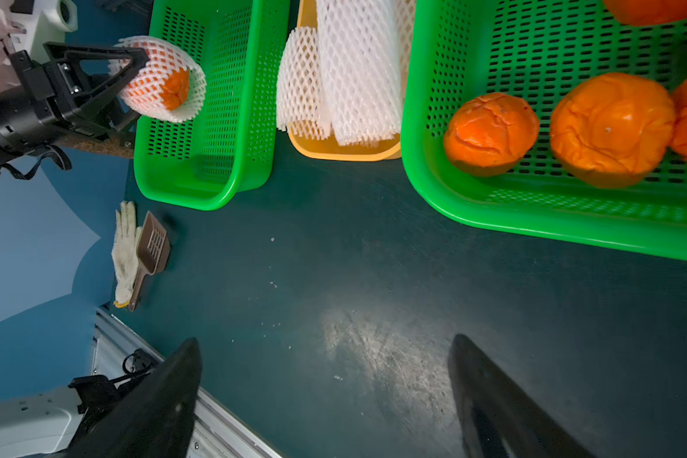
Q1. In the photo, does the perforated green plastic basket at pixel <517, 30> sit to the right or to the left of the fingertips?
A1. Right.

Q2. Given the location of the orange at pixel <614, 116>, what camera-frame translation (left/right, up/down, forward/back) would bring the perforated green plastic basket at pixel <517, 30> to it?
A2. Right: 1.1 cm / down: 9.8 cm / back: 8.3 cm.

